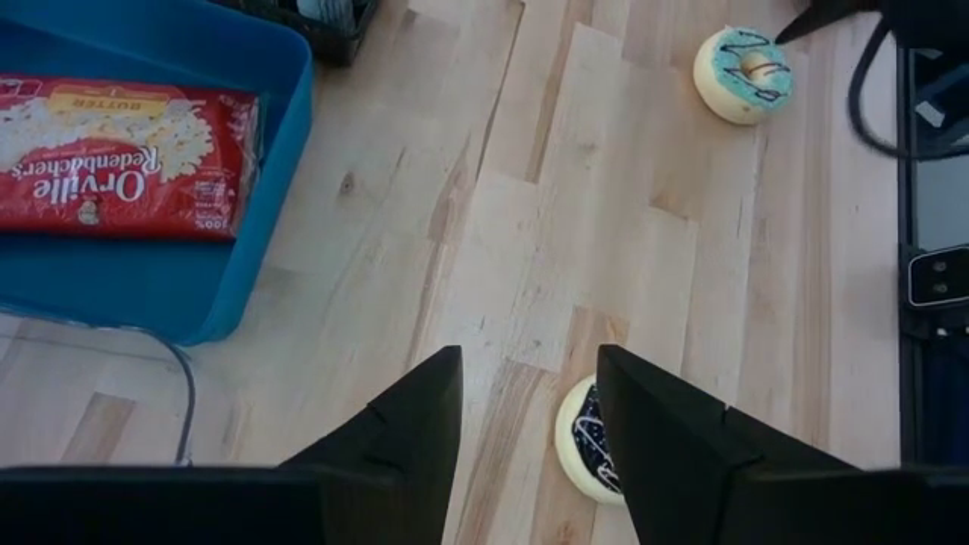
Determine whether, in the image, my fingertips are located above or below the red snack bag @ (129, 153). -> Below
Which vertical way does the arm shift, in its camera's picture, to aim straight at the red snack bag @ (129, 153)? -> Up
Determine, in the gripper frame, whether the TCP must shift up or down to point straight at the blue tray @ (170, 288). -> Down
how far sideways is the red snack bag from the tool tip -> 8.5 inches to the left
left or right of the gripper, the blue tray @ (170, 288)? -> Left
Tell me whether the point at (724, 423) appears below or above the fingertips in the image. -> Below
